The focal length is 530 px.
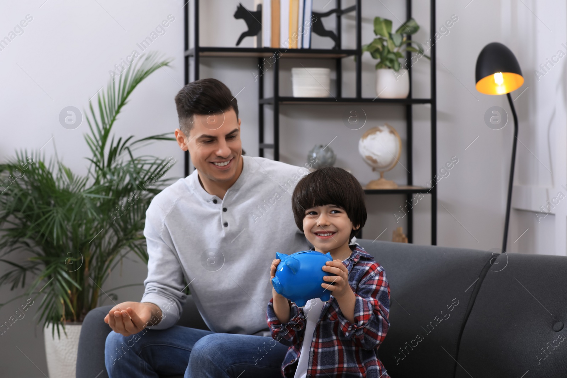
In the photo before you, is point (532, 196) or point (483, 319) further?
point (532, 196)

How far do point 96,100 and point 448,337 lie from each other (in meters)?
2.02

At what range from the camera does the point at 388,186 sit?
2793 millimetres

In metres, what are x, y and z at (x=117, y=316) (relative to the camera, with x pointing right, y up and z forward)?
(-0.42, -0.32, 1.35)

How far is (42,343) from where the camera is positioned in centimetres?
266

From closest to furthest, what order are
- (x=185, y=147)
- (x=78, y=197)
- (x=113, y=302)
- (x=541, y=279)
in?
(x=541, y=279), (x=185, y=147), (x=78, y=197), (x=113, y=302)

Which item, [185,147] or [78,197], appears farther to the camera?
[78,197]

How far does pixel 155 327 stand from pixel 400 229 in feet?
5.42

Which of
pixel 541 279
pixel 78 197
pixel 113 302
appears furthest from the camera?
pixel 113 302

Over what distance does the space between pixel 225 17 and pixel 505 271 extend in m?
1.98

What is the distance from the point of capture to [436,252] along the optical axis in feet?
5.26

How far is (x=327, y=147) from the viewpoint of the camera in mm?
2785

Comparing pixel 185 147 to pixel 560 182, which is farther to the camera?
pixel 560 182

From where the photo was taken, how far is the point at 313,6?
9.39ft

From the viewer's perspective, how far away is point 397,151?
2758 mm

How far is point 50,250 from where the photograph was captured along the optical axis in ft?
7.96

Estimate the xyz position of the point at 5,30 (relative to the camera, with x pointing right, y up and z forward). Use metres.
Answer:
(-1.34, 0.77, 2.58)

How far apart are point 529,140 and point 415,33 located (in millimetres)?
850

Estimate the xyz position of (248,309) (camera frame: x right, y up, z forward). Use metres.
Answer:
(-0.11, -0.36, 1.59)

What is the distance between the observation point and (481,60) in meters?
2.58

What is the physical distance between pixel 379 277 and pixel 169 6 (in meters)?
2.04

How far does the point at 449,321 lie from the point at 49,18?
7.61ft

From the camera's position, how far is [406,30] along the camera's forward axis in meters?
2.78
